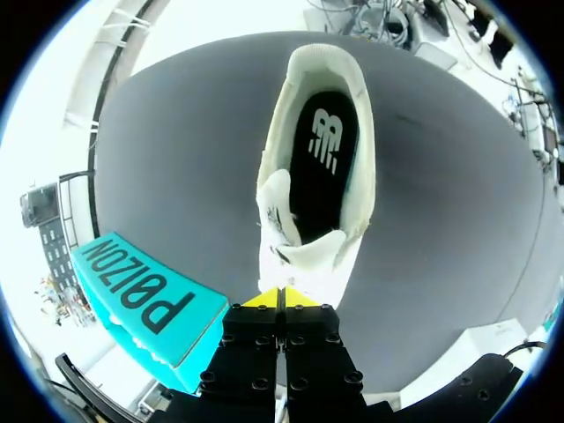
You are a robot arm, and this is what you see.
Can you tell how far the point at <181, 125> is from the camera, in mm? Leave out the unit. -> 230
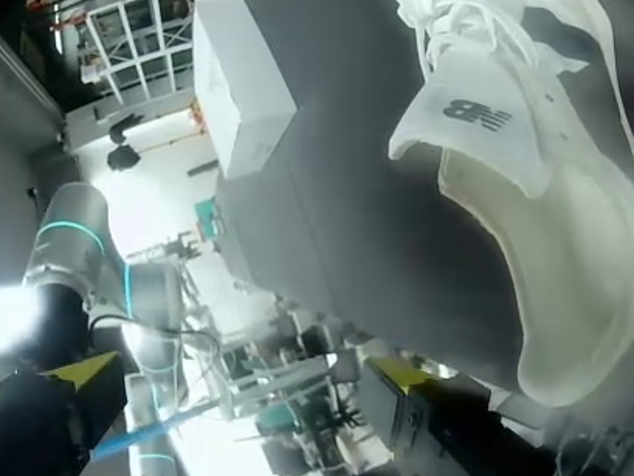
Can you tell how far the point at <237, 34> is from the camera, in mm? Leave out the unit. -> 499
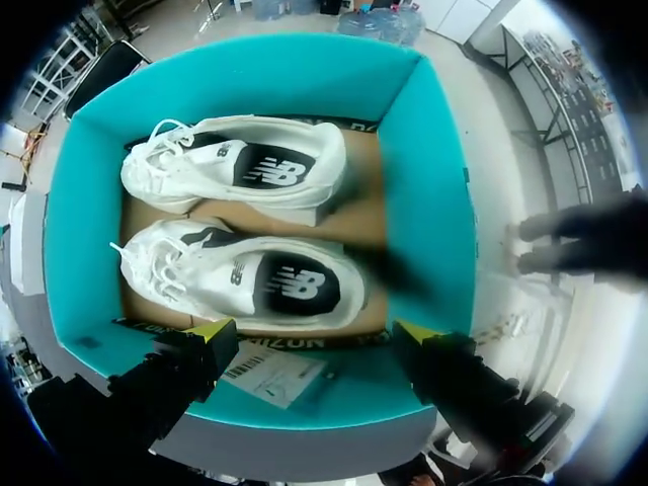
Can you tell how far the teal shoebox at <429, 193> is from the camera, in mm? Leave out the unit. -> 154
